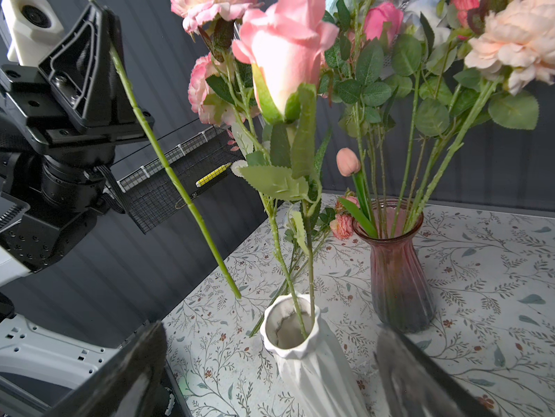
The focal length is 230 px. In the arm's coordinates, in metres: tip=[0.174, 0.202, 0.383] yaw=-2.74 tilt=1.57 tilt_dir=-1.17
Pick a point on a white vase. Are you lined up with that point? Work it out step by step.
White vase: at (316, 374)
Where the gripper would land if it went straight down: below the image
Error right in the image ≈ -0.020 m
Error up in the image ≈ 0.081 m
Image right, in the arm's axes = (cos(yaw), sin(yaw)) = (cos(-2.74), sin(-2.74)) = (-0.920, -0.391)
Image up, in the arm's axes = (-sin(yaw), cos(yaw)) = (0.391, -0.920)
Move = error right * image right + error up * image up = -0.020 * (-0.920, -0.391) + 0.081 * (0.391, -0.920) = (0.050, -0.067) m
New position = tip + move = (0.174, 0.202) + (0.050, -0.067) = (0.224, 0.135) m
Length of the move = sqrt(0.050^2 + (-0.067)^2) = 0.084 m
Lined up (within 0.02 m)? 0.084 >= 0.02, so no
